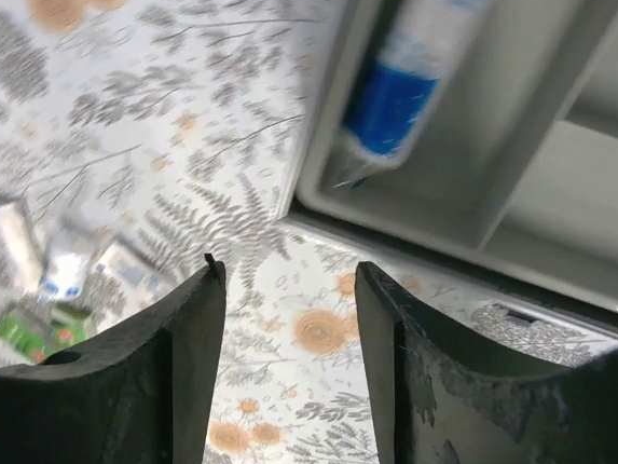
From the hand's current position, the blue label near column 397, row 90 is to the right.
The along-axis distance from the fingertips to the blue label near column 397, row 90 works out to 2.9 in.
